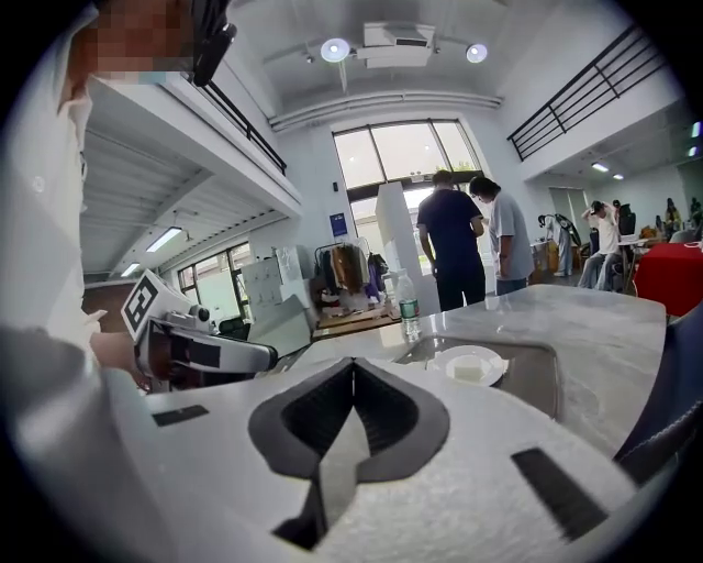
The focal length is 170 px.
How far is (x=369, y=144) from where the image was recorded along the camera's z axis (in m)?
3.42

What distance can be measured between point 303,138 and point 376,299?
4.14 metres

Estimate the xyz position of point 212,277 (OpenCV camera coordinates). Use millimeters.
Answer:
(-3909, 70, 3816)

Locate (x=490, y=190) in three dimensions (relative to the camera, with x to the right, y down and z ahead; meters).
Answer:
(1.200, -0.735, 1.101)

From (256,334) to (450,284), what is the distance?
323.1 centimetres

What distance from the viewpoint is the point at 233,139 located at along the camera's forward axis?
1241 mm

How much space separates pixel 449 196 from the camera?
1.07 metres

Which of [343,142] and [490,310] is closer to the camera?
[490,310]

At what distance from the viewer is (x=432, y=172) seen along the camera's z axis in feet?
10.94

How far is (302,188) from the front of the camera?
10.914 feet

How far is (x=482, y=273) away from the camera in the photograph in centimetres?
103.6

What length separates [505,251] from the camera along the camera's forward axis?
1036 mm

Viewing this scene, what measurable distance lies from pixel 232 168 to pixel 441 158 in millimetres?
4336

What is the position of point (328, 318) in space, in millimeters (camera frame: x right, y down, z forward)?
(-435, 795, 2972)

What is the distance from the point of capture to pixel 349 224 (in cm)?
328.1

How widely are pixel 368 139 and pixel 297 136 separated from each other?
69.70 inches

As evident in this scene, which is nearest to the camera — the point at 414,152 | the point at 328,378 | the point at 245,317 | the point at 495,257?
the point at 328,378

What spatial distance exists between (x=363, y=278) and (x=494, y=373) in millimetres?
2737

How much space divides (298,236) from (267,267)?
2.957ft

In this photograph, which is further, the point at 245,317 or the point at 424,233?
the point at 245,317

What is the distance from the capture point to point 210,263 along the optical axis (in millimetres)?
3866

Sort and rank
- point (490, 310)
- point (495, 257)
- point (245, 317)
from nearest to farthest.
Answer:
point (490, 310)
point (495, 257)
point (245, 317)
